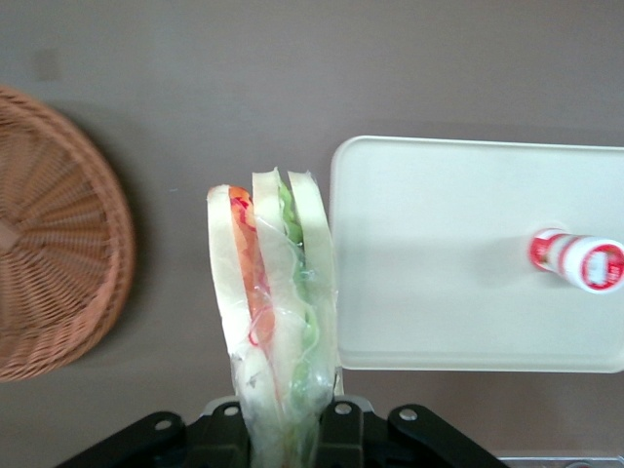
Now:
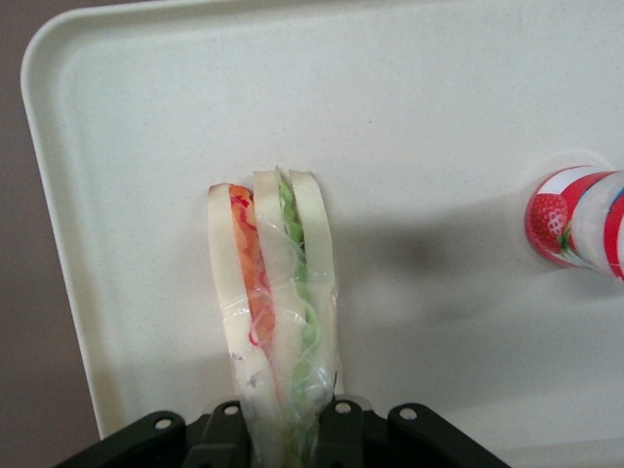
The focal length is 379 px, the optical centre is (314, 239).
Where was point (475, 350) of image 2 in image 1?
[495, 300]
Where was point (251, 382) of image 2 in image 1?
moved
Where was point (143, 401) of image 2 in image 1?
[342, 303]
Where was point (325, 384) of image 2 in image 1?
moved
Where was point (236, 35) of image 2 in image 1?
[420, 149]
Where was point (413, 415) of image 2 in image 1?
on the gripper
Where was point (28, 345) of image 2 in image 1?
hidden
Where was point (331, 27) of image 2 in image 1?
[461, 152]
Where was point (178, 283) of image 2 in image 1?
[372, 250]
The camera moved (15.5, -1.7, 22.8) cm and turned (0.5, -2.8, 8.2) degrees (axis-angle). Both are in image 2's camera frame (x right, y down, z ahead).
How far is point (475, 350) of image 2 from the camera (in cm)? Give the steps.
Match in image 1: (495, 300)
Lens distortion: small
Without the rotation = (495, 300) rotated by (-0.5, 2.8, -8.2) degrees = (526, 276)
Shift in y = 276 - 350 = -74 px
Pixels from centre = 276 - 239 = 37 px
Depth = (focal length * move down - pixels from centre * move ahead) / shift = (379 * (-1.7) - 37 * 22.8) / (-74) = (-644.3 - 843.6) / (-74) = -1487.9 / (-74) = 20.1 cm
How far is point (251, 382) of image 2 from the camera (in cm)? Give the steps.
Match in image 1: it moved, so can't triangulate
Depth by eye ≈ 11.5 cm
